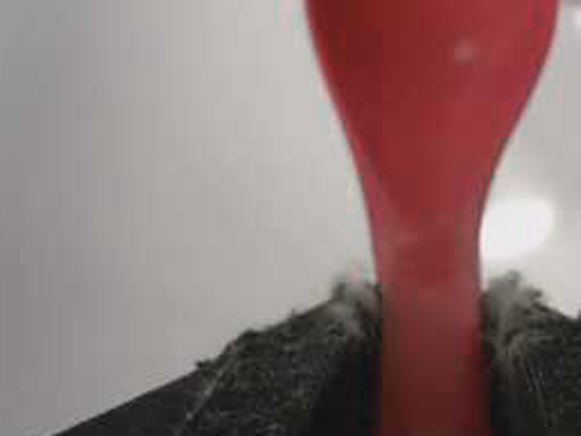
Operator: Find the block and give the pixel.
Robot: not visible
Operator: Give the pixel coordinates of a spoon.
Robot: (x=432, y=41)
